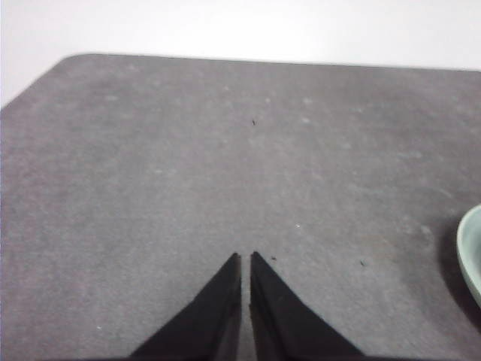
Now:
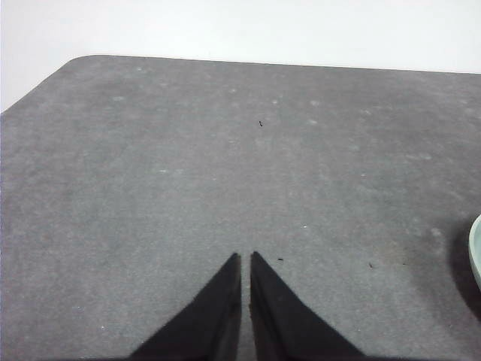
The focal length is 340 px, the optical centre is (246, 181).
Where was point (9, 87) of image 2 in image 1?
[1, 86]
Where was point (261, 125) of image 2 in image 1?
[254, 124]
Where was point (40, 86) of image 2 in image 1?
[32, 86]
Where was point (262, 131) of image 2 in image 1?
[255, 130]
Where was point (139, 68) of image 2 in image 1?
[132, 67]
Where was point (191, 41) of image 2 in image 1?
[184, 39]
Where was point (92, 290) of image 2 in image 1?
[88, 291]
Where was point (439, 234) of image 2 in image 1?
[428, 231]
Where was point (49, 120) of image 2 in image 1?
[42, 121]
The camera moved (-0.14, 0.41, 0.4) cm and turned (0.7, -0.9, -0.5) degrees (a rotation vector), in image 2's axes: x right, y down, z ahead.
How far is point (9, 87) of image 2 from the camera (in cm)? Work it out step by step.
In image 1: (1, 86)
Lens distortion: small
Without the rotation = (1, 86) rotated by (-0.7, 0.9, 0.5) degrees = (11, 89)
Parallax in x = 11 - 9 = 2 px, too small to triangulate
Depth ≈ 69.0 cm
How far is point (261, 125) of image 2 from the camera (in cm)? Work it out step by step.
In image 1: (254, 124)
Lens distortion: small
Without the rotation = (254, 124) rotated by (-0.7, 0.9, 0.5) degrees = (260, 128)
Parallax in y = 128 - 125 = 3 px, too small to triangulate
Depth ≈ 46.6 cm
